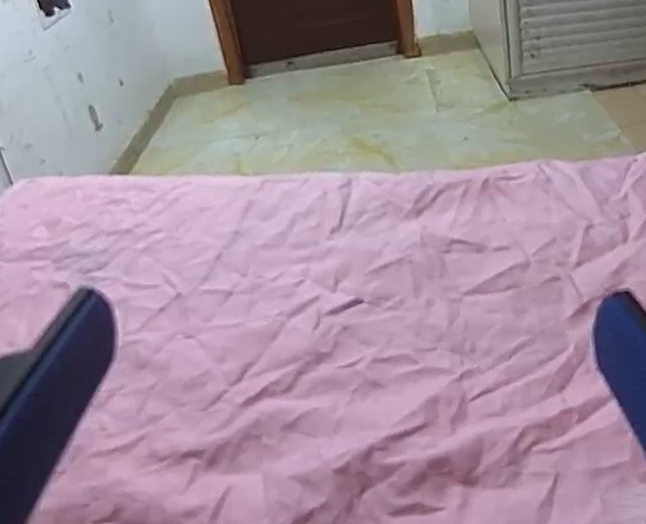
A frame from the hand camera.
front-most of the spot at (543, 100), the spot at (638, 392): the spot at (638, 392)
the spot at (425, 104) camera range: 211 cm
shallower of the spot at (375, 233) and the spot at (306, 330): the spot at (306, 330)
